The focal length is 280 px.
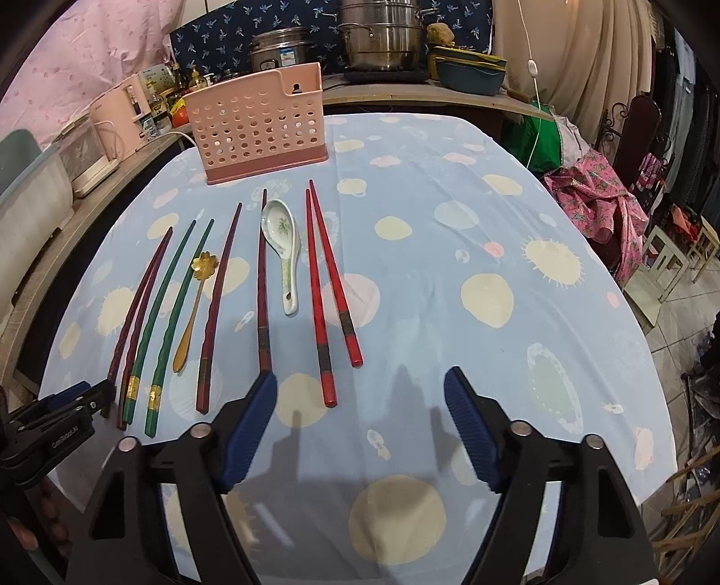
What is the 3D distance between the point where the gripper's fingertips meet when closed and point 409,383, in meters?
0.047

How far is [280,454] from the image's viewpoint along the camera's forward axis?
14.0 centimetres

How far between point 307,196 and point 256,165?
4.83 inches

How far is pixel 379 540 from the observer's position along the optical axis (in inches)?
4.22

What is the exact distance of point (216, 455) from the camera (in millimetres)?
62

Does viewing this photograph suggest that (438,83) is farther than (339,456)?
Yes

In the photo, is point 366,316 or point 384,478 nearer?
point 384,478

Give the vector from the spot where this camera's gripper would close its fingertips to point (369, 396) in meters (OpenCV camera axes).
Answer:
(0.003, 0.020, 0.032)

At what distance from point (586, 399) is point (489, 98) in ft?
2.760

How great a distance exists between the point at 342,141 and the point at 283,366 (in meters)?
0.379

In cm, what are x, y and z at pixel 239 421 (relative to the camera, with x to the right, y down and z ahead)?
(-3.8, 3.7, 7.5)

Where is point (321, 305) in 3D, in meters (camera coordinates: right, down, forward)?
(-0.029, 0.002, 0.202)

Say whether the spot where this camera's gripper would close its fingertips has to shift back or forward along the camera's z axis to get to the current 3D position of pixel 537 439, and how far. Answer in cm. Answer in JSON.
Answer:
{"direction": "back", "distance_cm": 6.4}

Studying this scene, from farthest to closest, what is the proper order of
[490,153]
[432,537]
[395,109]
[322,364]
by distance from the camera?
[395,109], [490,153], [322,364], [432,537]

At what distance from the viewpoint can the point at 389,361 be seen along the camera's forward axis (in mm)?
175

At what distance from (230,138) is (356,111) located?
1.543ft

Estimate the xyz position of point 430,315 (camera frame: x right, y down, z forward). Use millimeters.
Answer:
(48, 9, 193)

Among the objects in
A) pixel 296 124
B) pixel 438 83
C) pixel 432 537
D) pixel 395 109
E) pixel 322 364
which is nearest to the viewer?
pixel 432 537

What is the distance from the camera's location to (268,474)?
132 mm

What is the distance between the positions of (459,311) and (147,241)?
36.8cm

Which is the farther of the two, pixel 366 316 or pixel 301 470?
pixel 366 316

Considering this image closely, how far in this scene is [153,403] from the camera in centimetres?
15.4

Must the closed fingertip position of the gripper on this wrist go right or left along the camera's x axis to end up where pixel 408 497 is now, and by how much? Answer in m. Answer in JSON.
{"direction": "right", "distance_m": 0.024}

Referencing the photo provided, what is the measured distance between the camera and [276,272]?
227mm

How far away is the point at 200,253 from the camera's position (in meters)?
0.251

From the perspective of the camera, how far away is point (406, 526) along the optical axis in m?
0.112

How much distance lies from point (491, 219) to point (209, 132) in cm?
36.9
